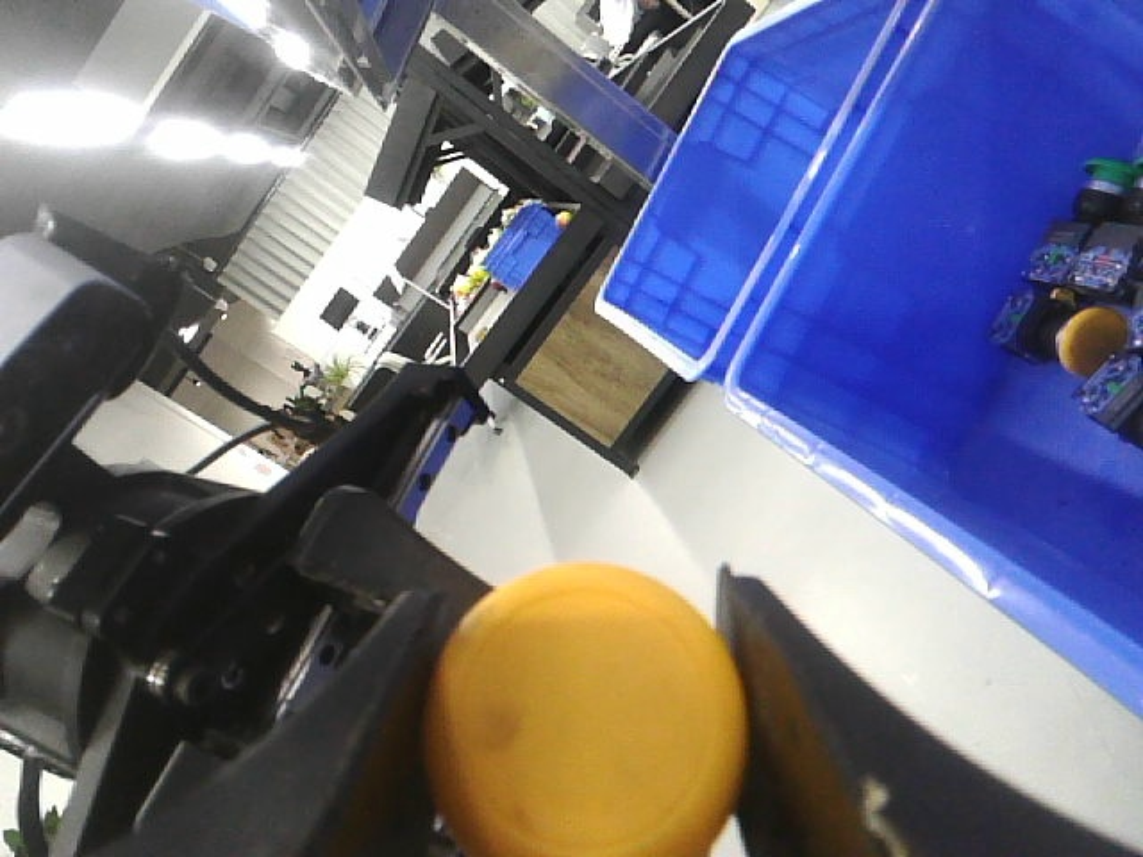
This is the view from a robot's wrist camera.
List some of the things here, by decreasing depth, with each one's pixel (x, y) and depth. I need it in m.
- blue plastic bin: [783, 99]; 0.933 m
- blue plastic bin: [868, 356]; 0.546 m
- small black bottle: [1102, 197]; 0.508 m

